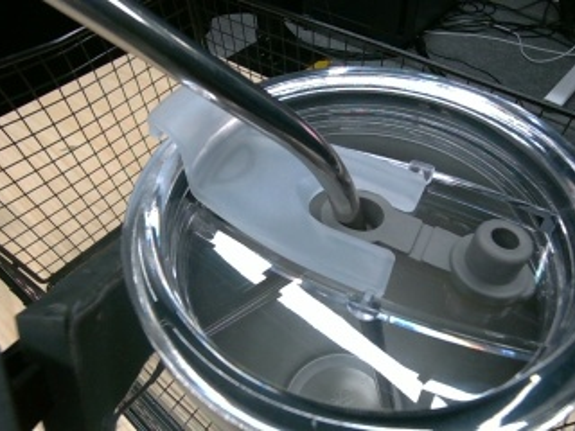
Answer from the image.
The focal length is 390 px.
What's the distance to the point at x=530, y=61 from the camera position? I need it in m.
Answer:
The point at x=530, y=61 lies at roughly 1.542 m from the camera.
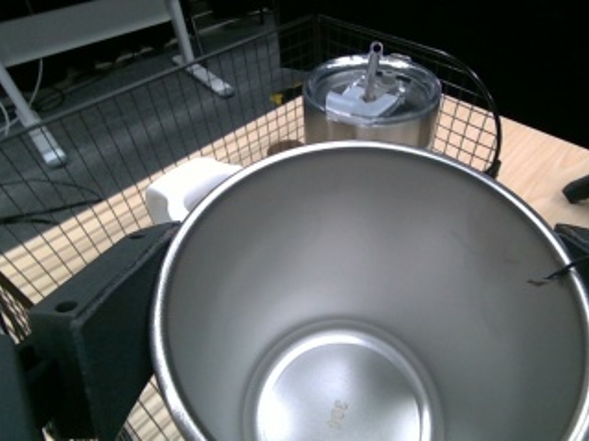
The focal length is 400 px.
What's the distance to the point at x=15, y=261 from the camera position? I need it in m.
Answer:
The point at x=15, y=261 lies at roughly 0.411 m from the camera.
